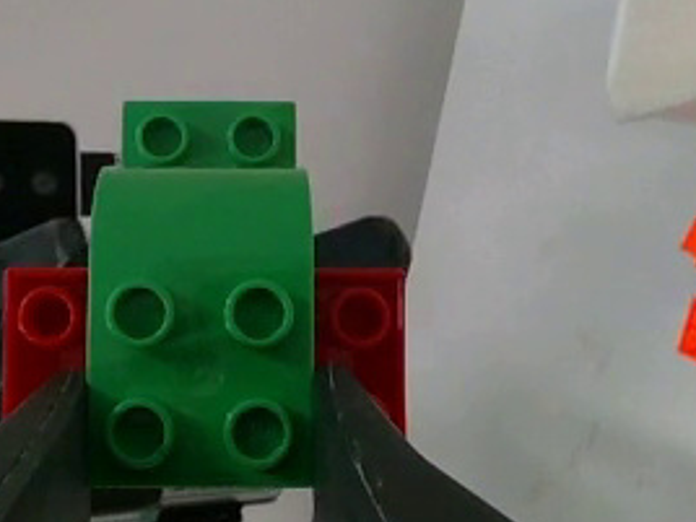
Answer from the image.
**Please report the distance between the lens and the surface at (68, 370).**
I'd say 14.2 cm.

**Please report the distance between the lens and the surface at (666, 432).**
I'd say 43.2 cm.

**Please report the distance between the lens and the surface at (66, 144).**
I'd say 33.9 cm.

